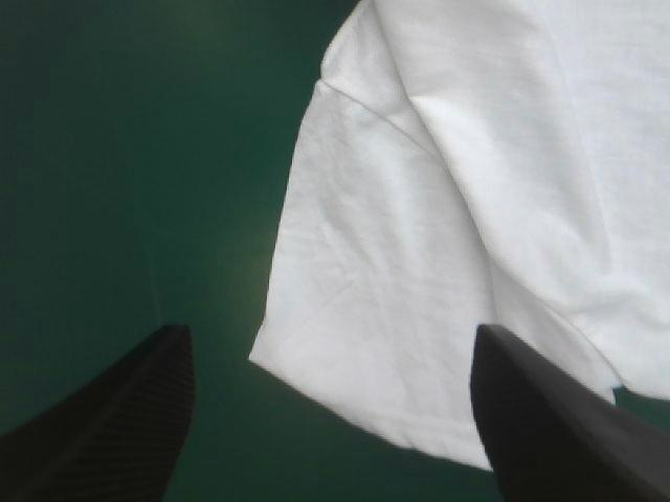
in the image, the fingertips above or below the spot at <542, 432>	Above.
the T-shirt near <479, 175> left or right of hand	Right.
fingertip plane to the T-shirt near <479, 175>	12 cm.
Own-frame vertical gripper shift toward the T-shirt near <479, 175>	Up.
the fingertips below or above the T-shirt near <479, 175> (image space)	Below.
